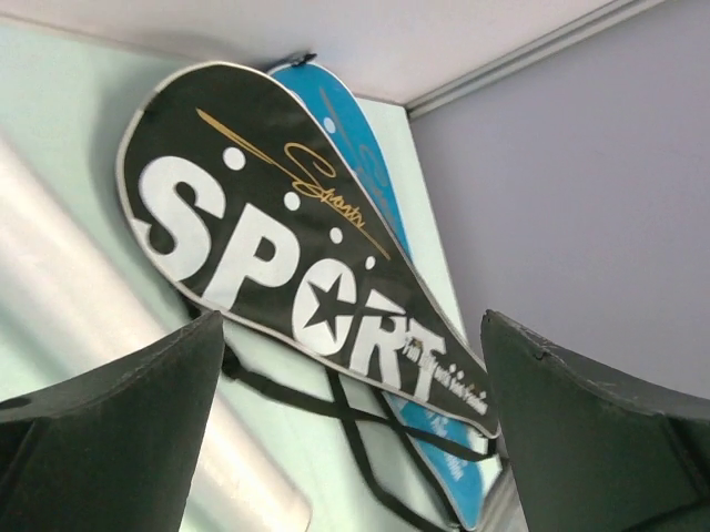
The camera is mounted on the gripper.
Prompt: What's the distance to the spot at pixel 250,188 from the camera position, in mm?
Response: roughly 409mm

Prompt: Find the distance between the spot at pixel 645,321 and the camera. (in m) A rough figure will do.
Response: roughly 0.68m

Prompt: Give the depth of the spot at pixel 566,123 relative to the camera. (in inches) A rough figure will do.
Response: roughly 27in

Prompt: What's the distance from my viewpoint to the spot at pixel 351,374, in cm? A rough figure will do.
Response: roughly 50cm

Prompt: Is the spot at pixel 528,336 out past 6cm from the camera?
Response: yes

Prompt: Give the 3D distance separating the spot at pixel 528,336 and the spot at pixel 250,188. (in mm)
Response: roughly 341mm

